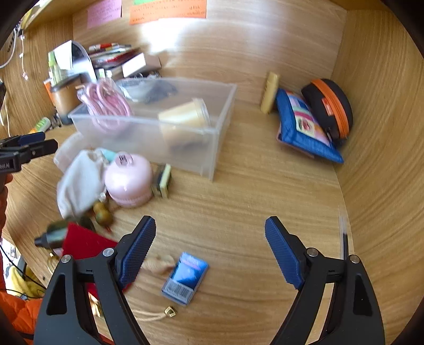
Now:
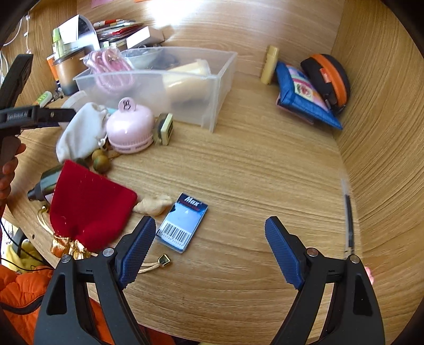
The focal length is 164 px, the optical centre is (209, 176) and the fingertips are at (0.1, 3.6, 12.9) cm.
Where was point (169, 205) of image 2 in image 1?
[172, 266]
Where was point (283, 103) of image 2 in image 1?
[285, 141]
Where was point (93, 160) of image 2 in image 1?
[95, 213]
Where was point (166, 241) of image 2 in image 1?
[170, 295]
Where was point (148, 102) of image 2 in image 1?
[145, 145]
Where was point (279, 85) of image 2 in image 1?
[280, 117]
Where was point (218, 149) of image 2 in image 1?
[217, 200]
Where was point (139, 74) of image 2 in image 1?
[135, 121]
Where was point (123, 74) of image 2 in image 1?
[118, 119]
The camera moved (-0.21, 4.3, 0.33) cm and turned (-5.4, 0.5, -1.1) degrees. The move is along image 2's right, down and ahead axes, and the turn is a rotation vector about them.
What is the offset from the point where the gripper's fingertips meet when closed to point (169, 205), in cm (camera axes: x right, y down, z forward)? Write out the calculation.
Match in image 1: (172, 266)
Lens distortion: too large to triangulate
Depth ~ 13.2 cm
Right of the camera = (x - centre x) * depth / focal length = (169 - 209) * 13.2 / 164 = -3.2 cm
Down from the camera = (y - centre y) * depth / focal length = (205 - 176) * 13.2 / 164 = 2.3 cm
From the fingertips = (right, down, depth) - fingertips = (-3.2, 2.3, 13.2) - (0.1, 3.6, 12.9) = (-3.3, -1.3, 0.3) cm
Would the fingertips close on that exact spot? maybe
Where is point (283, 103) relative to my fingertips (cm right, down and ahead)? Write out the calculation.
Match in image 1: (285, 141)
Lens distortion: too large to triangulate
Depth ~ 22.5 cm
Right of the camera ~ 11.9 cm
Down from the camera ~ -11.6 cm
From the fingertips = (right, down, depth) - fingertips = (11.9, -11.6, 22.5) - (0.1, 3.6, 12.9) = (11.8, -15.2, 9.6) cm
Would the fingertips close on that exact spot? no
